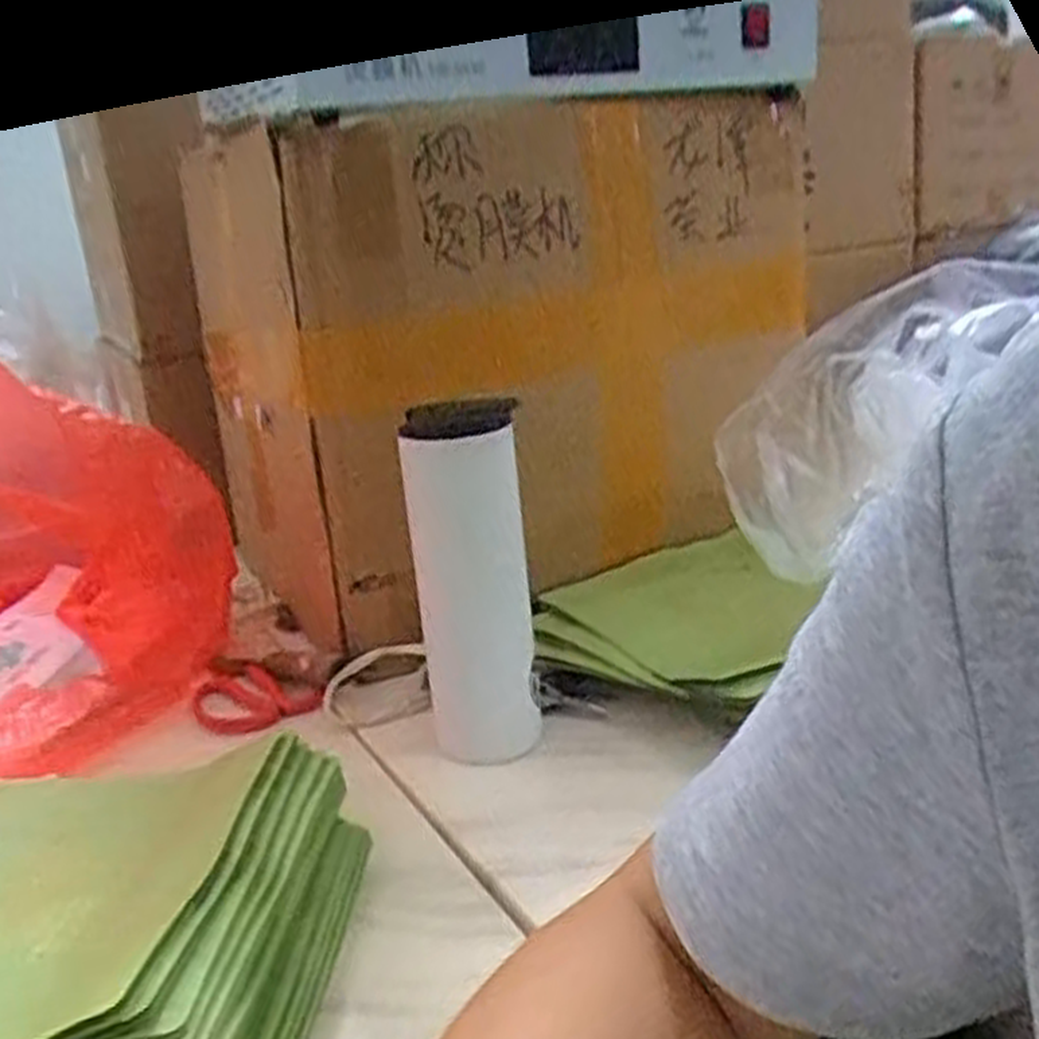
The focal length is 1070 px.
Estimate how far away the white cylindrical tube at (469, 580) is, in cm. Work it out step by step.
Edges: (455, 401), (483, 764)
Physical span ≈ 21.9 cm
Span in the image = √((483 - 455)² + (764 - 401)²) = 364 px
Distance from the camera = focal length · physical span / span in the image = 1070 · 21.9 / 364 = 64.4 cm
